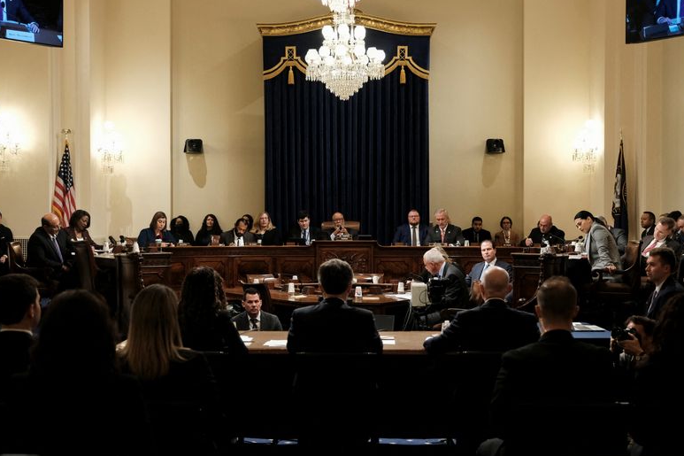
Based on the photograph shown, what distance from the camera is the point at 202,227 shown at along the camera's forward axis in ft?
46.2

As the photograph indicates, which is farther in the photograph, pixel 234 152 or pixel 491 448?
pixel 234 152

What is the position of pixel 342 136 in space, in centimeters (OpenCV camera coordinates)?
(2, -166, 1410)

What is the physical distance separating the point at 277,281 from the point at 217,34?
6.80m

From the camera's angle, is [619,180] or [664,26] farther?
[619,180]

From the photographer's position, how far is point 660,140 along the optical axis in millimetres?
12161

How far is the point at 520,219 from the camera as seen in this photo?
14330 millimetres

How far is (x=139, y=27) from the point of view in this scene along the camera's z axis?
14190 millimetres

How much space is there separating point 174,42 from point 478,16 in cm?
571

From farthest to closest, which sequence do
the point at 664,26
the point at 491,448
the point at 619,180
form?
1. the point at 619,180
2. the point at 664,26
3. the point at 491,448

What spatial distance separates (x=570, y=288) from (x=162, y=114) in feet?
38.8

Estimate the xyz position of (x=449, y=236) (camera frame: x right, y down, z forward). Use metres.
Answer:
(1.74, 0.14, 12.60)

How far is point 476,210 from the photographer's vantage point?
14517 millimetres

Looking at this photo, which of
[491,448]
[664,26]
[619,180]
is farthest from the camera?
[619,180]

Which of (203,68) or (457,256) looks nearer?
(457,256)

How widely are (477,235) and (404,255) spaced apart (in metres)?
3.02

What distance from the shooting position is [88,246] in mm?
10490

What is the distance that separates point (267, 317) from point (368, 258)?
5024 mm

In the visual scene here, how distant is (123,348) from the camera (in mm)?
3673

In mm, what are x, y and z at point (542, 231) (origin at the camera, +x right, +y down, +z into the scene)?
(3376, 60, 13010)

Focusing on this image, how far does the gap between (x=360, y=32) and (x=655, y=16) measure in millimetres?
3830

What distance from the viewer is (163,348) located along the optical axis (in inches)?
129

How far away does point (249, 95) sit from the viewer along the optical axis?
1456cm
